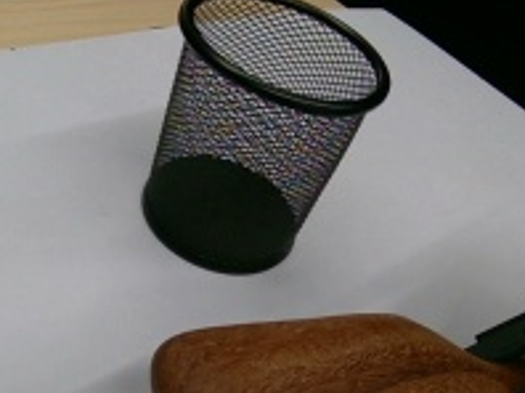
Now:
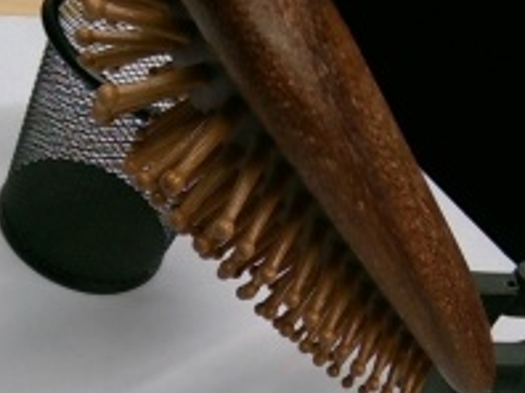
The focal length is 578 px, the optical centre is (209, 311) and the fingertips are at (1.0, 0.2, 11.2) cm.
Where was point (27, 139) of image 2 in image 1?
[166, 141]
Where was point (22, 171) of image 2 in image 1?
[161, 170]
